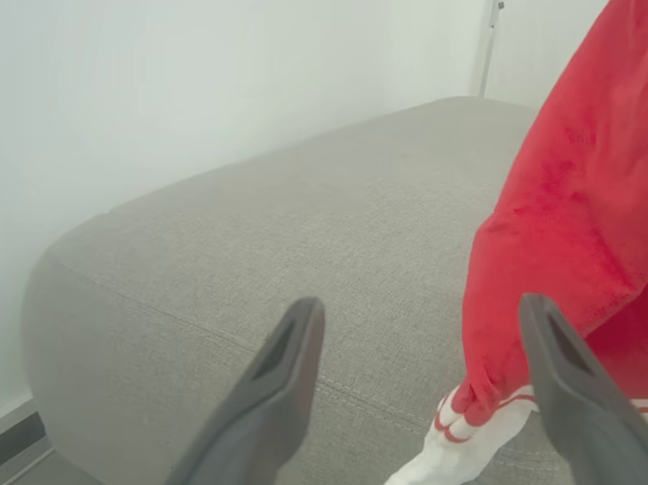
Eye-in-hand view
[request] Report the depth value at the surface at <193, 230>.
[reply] about 48.1cm
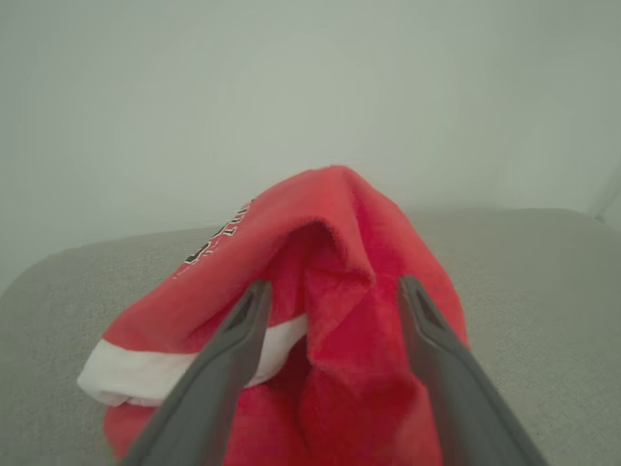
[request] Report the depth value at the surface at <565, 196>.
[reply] about 78.0cm
